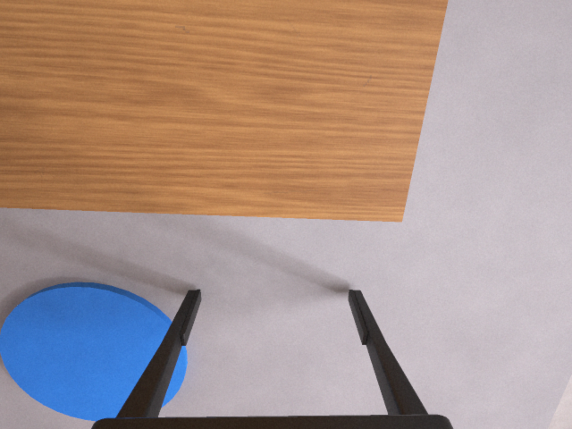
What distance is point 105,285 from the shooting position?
0.526 feet

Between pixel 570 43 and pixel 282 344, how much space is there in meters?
0.186

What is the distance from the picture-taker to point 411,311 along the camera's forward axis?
175 millimetres

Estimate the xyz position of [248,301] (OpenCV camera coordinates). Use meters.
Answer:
(-0.019, 0.045, 0.168)

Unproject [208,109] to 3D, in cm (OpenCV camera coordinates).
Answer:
(-3.1, -4.2, 13.1)

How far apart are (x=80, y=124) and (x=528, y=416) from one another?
0.302 m

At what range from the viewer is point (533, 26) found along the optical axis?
0.125m

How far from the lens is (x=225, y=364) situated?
18.4cm

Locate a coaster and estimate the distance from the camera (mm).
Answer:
(84, 348), 170 mm

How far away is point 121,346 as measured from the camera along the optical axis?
171 millimetres

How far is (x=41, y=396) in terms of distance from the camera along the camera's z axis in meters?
0.182

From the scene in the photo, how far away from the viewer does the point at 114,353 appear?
173 mm

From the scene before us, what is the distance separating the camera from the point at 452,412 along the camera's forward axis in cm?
20.7
